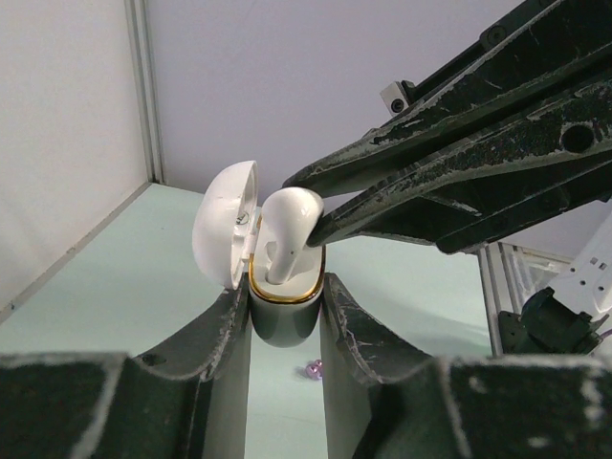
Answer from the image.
Pixel <151, 93> sits 0.830 m from the camera.
The picture puts pixel <20, 47> at a depth of 0.540 m.
Subtracting the depth of pixel <22, 230> from that of pixel <98, 132> gives 0.120 m.
From the look of it, pixel <264, 305> is 0.117 m from the camera.
Of pixel <39, 206> and pixel <107, 130>, the one sitting further away is pixel <107, 130>.
In the real scene, pixel <20, 47> and pixel <39, 206> are separated by 0.232 m, point to point.
A straight line from pixel <22, 230> to pixel <98, 132> would be 0.222 m long.
